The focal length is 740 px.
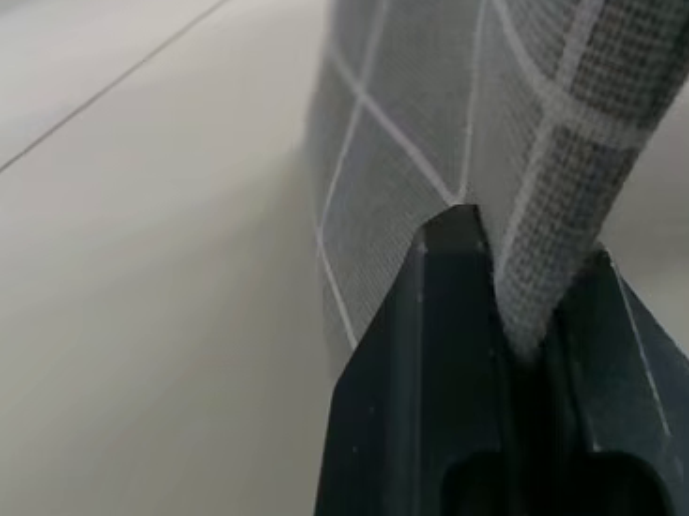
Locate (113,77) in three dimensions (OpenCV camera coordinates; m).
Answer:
(-0.104, -0.082, 0.342)

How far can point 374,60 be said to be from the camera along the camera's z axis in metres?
0.153

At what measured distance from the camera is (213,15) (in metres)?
0.388

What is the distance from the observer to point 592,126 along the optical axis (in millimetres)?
59

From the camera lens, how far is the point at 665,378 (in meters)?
0.060

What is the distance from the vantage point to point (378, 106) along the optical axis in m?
0.147

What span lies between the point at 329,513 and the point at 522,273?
25mm

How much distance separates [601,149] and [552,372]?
0.064 feet

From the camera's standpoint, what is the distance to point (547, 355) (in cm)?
6.4

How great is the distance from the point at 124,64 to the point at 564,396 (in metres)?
0.332

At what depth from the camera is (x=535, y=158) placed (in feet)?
0.207

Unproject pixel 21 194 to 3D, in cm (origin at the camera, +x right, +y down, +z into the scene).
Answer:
(-11.7, -2.4, 28.6)

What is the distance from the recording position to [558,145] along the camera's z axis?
0.061 meters

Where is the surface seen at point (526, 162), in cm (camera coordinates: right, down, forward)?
(1.6, -0.9, 6.5)

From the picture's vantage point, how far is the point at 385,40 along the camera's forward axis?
0.485ft
